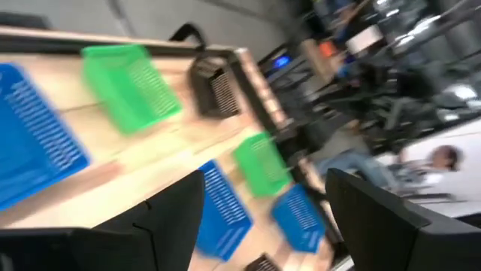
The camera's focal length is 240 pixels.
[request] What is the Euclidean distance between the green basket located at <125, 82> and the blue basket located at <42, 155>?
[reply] Roughly 20.7 centimetres.
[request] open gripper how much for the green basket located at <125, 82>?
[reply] Just about 11.7 centimetres.
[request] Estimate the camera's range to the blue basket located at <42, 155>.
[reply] Around 32.1 centimetres.
